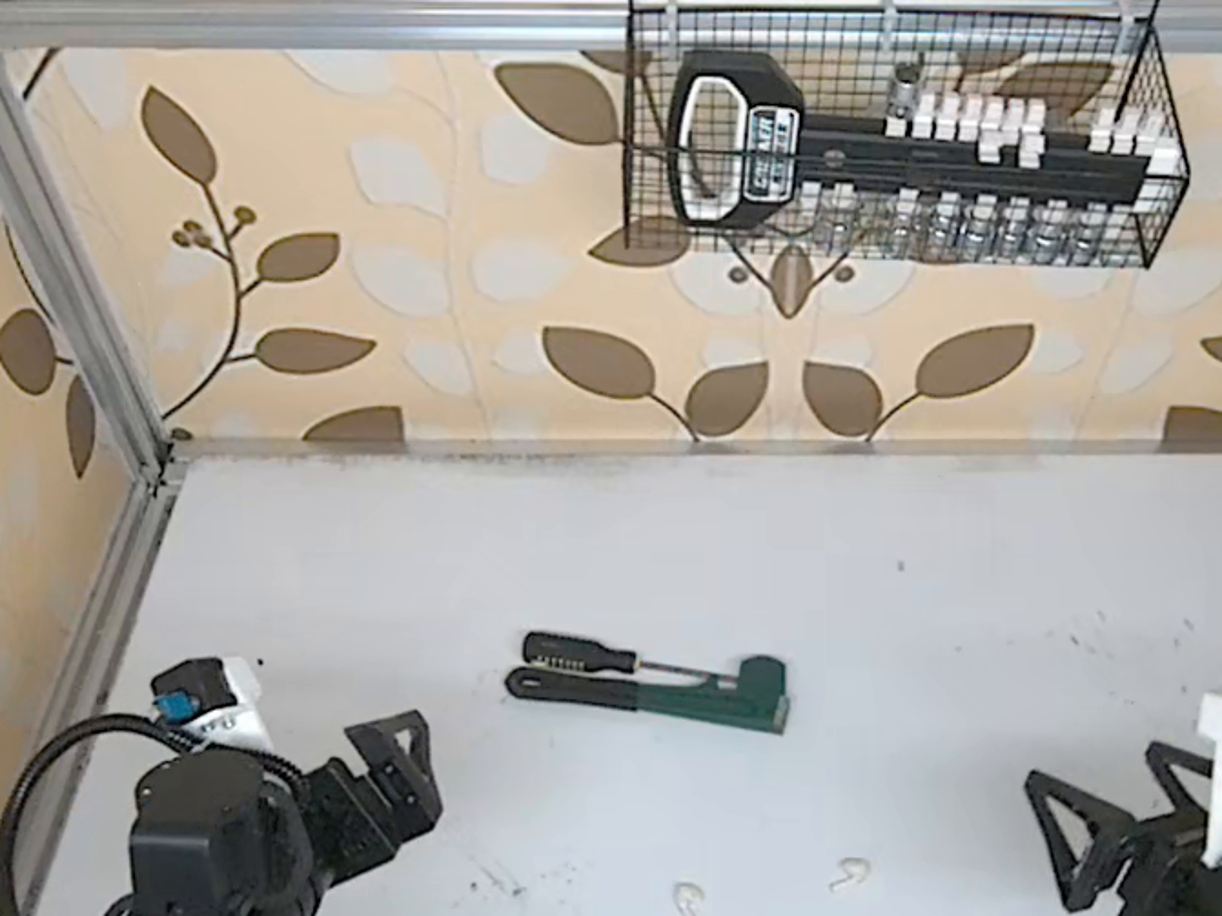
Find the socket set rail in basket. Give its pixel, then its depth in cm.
(936, 166), 84.6 cm
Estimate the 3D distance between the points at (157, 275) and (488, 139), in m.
0.323
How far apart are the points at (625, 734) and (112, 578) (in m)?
0.510
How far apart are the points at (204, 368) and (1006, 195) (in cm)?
72.9
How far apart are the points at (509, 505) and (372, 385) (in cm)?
16.3
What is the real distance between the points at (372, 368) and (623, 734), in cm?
41.6
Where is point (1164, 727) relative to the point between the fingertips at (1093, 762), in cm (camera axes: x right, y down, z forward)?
12.8, 0.6, 25.0
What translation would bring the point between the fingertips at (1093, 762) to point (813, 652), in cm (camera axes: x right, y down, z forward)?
-14.3, -5.1, 28.2
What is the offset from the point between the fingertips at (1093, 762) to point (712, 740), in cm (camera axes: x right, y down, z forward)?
-22.4, 1.4, 23.3
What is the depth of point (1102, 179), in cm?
83.7
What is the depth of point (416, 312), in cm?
114.8
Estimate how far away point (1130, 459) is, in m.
1.225
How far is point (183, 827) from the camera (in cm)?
58.1
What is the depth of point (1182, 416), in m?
1.230
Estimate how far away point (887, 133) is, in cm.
83.9
